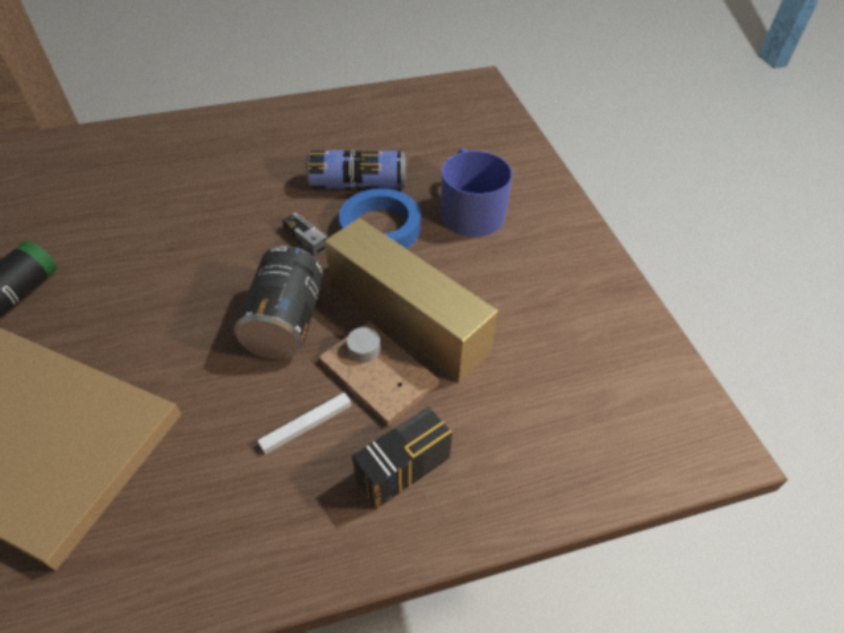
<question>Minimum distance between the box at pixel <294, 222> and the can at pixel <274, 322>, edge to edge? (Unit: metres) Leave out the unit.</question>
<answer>0.059</answer>
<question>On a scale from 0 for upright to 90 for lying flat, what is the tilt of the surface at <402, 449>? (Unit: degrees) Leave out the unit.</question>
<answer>90</answer>
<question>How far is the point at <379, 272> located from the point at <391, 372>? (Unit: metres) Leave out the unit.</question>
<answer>0.109</answer>
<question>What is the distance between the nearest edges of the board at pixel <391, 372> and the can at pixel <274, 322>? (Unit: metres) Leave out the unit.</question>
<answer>0.021</answer>
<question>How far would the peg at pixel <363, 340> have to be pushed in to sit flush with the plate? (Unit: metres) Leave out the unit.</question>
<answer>0.017</answer>
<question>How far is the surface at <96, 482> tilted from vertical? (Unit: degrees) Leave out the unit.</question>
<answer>90</answer>
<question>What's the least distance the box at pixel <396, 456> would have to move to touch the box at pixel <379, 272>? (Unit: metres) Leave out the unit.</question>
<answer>0.070</answer>
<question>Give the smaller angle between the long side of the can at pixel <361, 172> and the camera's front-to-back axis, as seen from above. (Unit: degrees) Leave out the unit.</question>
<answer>90</answer>
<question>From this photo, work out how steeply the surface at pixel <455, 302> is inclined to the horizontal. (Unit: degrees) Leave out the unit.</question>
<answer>0</answer>
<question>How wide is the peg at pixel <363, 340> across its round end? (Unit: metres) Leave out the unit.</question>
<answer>0.035</answer>
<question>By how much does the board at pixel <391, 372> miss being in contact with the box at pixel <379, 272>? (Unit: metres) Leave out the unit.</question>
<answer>0.012</answer>
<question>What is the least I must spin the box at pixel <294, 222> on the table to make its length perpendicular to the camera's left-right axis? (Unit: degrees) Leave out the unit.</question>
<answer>45</answer>
